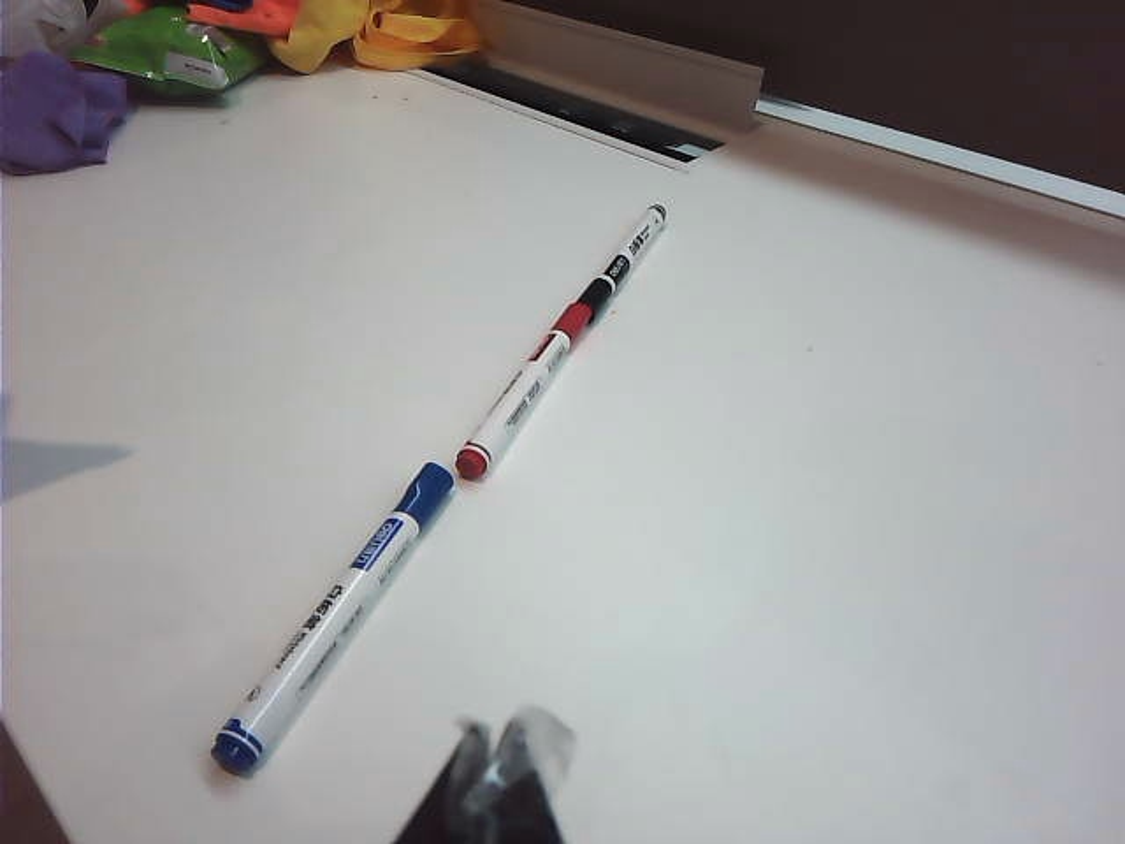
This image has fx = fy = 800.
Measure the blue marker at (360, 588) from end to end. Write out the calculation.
Actual size ≈ 14.3 cm
Opposite edges: (225, 767), (449, 473)
Size in pixels = √((449 - 225)² + (767 - 473)²) = 370 px
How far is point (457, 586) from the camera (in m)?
0.326
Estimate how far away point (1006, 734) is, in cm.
27.9
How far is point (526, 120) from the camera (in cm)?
73.6
